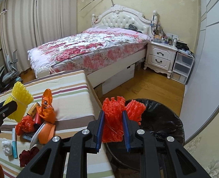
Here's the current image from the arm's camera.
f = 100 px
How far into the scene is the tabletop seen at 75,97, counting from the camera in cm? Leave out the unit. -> 28.2
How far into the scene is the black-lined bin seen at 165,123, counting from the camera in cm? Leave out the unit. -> 31.8
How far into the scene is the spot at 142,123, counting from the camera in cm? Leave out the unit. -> 35.8
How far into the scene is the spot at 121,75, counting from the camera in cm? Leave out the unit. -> 129.9
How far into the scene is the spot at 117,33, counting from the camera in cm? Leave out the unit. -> 149.7
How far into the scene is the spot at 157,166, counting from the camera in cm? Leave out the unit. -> 4.0
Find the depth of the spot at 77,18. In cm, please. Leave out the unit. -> 249.2
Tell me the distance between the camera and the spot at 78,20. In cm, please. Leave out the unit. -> 254.6
